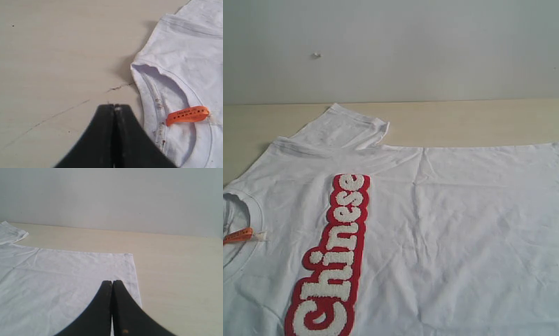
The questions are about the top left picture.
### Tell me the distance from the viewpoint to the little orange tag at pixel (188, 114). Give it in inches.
12.8 in

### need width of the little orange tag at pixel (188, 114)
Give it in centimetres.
1.5 cm

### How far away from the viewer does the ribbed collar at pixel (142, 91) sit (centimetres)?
38.2 cm

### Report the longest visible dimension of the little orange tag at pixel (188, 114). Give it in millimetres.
50 mm

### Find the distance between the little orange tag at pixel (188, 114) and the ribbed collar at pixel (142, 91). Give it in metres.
0.075 m

